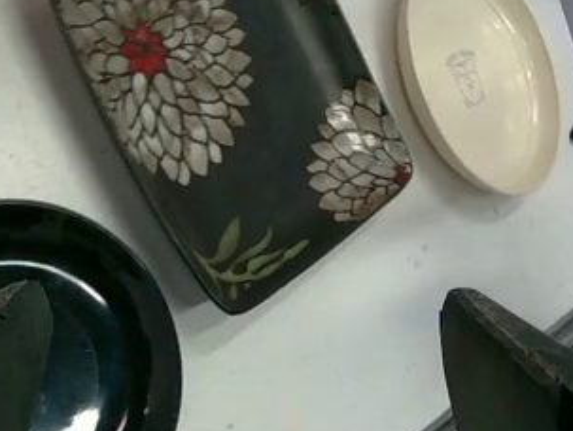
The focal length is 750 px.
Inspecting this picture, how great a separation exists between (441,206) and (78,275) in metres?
0.295

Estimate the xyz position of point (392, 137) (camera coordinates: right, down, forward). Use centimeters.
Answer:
(6.8, -5.0, 47.9)

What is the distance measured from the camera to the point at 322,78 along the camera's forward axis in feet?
1.526

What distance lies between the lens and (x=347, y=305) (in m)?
0.459

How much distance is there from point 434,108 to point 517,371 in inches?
18.42

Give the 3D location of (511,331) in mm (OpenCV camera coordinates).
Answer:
(34, 18, 114)

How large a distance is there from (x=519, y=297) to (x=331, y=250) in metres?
0.207

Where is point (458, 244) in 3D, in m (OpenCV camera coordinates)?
(0.126, 0.022, 0.549)

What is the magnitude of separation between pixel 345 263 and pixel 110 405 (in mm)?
182

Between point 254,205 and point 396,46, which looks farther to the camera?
point 396,46

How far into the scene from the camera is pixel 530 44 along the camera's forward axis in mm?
650

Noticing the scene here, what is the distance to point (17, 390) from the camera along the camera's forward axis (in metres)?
0.134

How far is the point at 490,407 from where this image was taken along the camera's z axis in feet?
0.379

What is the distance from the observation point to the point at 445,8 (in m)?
0.593

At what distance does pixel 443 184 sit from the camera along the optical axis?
0.549 metres

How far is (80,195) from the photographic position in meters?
0.351

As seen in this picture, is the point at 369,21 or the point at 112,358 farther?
the point at 369,21

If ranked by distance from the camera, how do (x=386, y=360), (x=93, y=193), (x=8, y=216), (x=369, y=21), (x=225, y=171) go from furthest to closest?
1. (x=369, y=21)
2. (x=386, y=360)
3. (x=225, y=171)
4. (x=93, y=193)
5. (x=8, y=216)

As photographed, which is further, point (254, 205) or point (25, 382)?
point (254, 205)

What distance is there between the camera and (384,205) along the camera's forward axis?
1.517ft

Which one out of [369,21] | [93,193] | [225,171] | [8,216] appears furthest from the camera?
[369,21]

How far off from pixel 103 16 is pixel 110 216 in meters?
0.099

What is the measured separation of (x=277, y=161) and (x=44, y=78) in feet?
0.462
